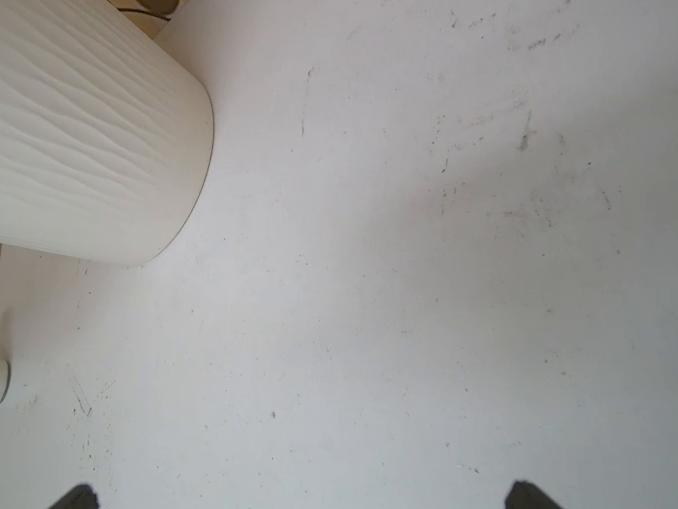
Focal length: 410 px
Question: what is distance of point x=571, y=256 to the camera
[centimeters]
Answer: Approximately 22.1 centimeters

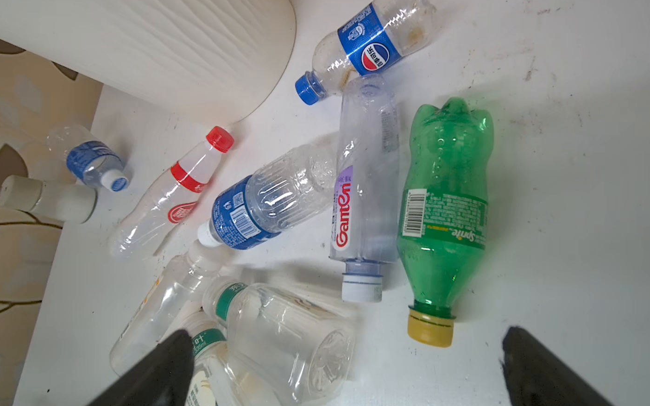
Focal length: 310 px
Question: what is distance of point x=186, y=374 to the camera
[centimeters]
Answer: Approximately 10.3 centimeters

